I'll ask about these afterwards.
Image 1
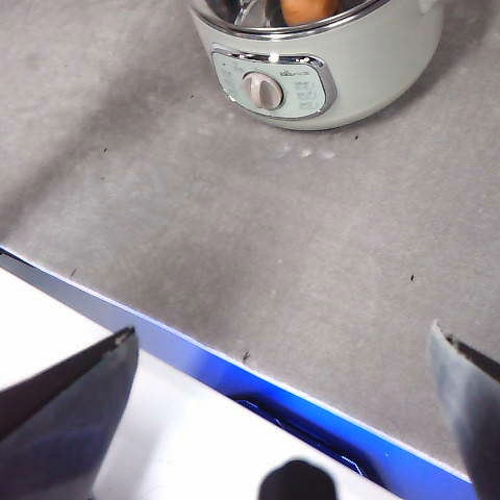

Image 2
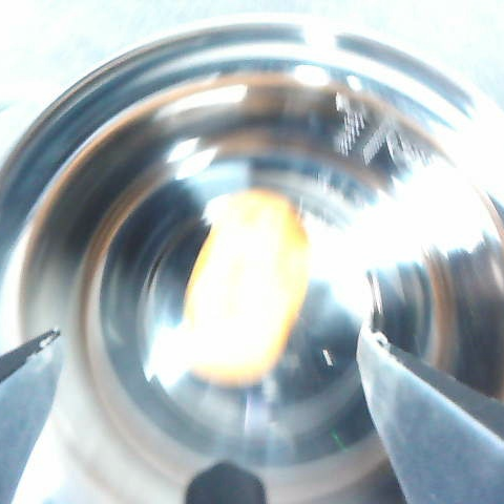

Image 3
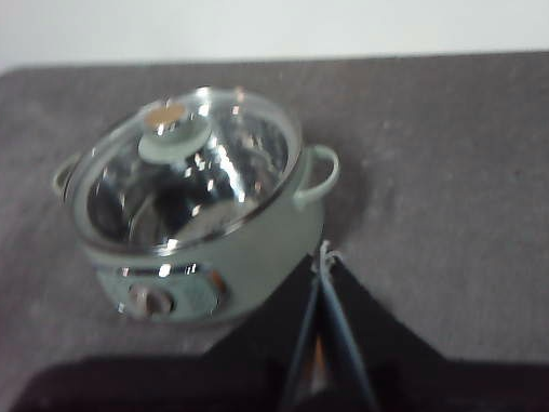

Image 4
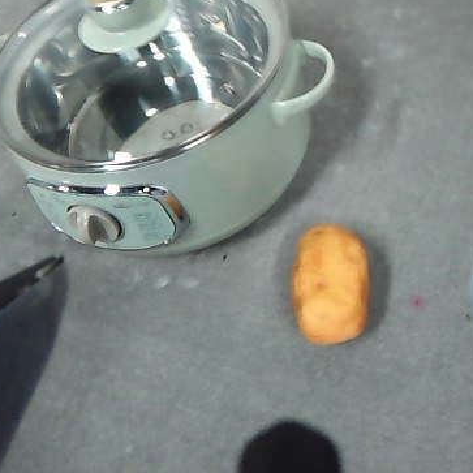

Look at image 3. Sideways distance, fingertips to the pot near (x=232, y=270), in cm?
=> Left: 8.0cm.
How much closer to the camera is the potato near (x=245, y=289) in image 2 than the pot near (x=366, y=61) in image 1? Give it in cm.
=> 16.7cm.
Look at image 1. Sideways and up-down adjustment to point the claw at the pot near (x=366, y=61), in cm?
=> Right: 6.4cm, then up: 7.5cm.
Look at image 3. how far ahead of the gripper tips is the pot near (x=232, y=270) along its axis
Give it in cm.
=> About 24.7cm.
